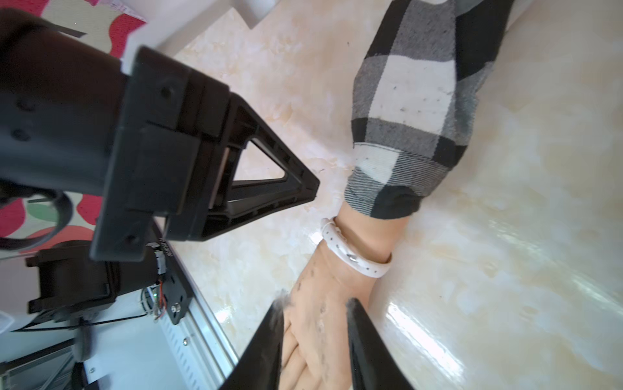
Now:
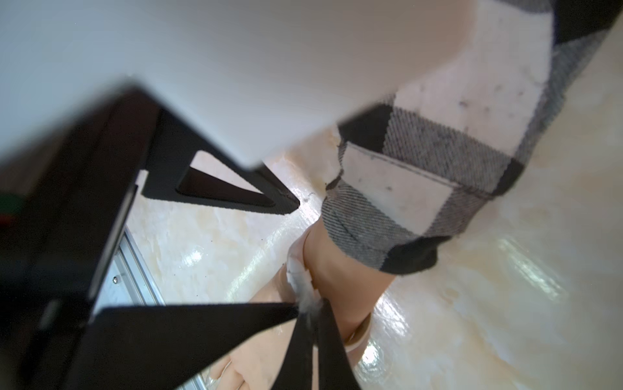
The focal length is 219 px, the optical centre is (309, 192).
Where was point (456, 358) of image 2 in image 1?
[545, 372]
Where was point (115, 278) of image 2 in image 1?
[185, 340]
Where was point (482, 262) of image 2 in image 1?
[545, 280]
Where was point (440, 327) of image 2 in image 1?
[521, 344]
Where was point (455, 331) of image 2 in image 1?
[537, 346]
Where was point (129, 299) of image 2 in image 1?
[200, 361]
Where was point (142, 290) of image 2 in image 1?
[214, 349]
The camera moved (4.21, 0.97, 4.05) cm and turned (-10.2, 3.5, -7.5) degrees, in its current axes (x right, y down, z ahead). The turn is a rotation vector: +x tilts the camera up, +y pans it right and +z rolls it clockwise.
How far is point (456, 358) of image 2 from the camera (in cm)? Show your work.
In image 1: (545, 372)
Lens distortion: small, but non-square pixels can throw off triangulation
Estimated depth ~ 11.6 cm
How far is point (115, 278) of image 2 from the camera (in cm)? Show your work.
In image 1: (185, 340)
Lens distortion: small, but non-square pixels can throw off triangulation
Estimated depth ~ 31.1 cm
